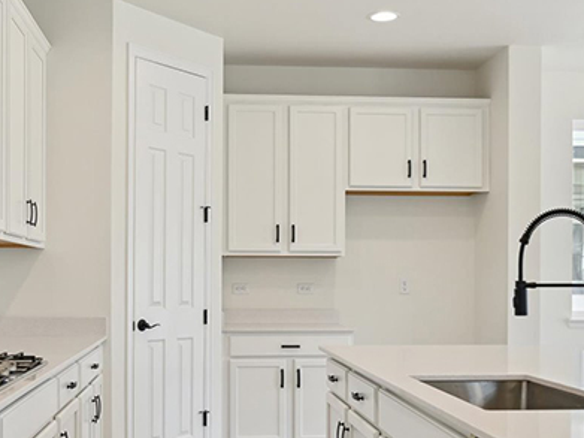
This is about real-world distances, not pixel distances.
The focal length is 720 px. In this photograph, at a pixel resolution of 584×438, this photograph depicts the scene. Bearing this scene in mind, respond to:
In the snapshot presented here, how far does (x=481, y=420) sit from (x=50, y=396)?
1437mm

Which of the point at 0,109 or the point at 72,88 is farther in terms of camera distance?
the point at 72,88

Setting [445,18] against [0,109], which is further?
[445,18]

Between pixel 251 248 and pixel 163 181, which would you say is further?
pixel 251 248

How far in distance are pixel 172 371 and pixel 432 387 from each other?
2262 millimetres

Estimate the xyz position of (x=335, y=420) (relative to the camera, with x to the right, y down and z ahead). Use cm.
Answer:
(18, 87, 304)

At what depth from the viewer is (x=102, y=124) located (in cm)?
379

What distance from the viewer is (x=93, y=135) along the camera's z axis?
3.79 metres

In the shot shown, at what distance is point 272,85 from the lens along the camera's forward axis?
5.27 metres

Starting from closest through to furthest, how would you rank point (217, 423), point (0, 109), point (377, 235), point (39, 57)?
point (0, 109)
point (39, 57)
point (217, 423)
point (377, 235)

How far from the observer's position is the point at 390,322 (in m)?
5.22

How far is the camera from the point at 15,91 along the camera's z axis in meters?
3.13

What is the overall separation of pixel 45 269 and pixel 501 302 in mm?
2933

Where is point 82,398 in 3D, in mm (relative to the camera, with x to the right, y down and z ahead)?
(-891, 763, 2943)

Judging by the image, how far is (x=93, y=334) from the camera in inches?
143

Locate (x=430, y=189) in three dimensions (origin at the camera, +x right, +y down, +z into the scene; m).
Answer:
(0.95, -0.19, 5.07)

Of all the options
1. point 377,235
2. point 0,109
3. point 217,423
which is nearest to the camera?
point 0,109

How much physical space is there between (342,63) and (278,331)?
1982mm

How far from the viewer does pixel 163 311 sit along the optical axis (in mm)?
3976

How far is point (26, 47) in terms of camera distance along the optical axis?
333 cm

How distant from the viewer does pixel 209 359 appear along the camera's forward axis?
14.0 ft

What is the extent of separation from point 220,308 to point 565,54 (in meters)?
2.93

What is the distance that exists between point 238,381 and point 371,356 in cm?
194
